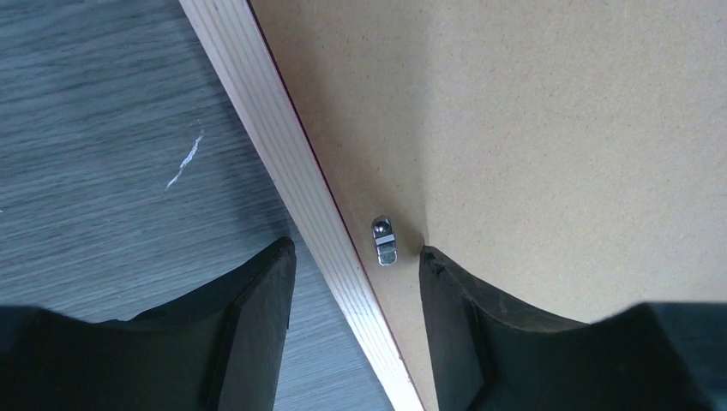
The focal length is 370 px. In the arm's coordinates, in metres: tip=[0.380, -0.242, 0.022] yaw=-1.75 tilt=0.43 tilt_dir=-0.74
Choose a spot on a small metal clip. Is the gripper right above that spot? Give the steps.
Small metal clip: pixel (382, 227)
Where the gripper would land: (352, 244)
Error right in the picture ≈ 0.013 m
Error up in the picture ≈ 0.004 m
Picture right, in the arm's axes = (cos(yaw), sin(yaw)) = (cos(-1.75), sin(-1.75)) = (-0.178, -0.984)
Picture up, in the arm's axes = (-sin(yaw), cos(yaw)) = (0.984, -0.178)
Move = error right × picture right + error up × picture up = 0.013 × (-0.178, -0.984) + 0.004 × (0.984, -0.178) = (0.002, -0.014) m
New position = tip + move = (0.380, -0.242) + (0.002, -0.014) = (0.382, -0.256) m
Length of the move = √(0.002² + (-0.014)²) = 0.014 m
Lined up (within 0.02 m)? 0.014 < 0.02, so yes
